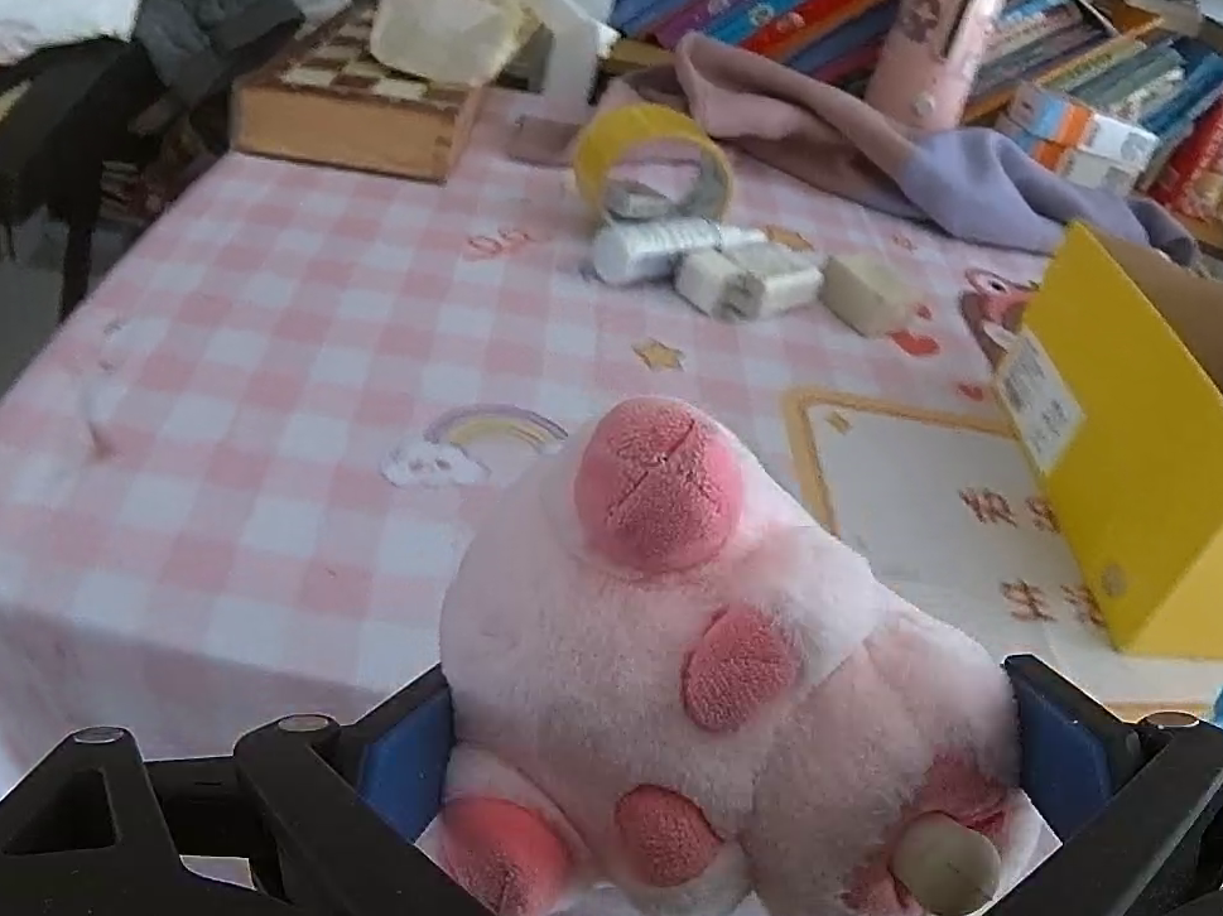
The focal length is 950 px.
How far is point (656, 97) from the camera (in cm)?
67.5
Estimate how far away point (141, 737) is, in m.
0.287
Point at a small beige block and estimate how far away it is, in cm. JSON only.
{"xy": [867, 294], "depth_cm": 55.1}
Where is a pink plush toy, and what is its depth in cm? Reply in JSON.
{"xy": [703, 660], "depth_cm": 11.5}
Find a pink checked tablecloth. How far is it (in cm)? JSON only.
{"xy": [274, 357], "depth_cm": 38.8}
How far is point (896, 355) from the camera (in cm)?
55.3
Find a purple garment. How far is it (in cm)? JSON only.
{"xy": [943, 168], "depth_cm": 70.2}
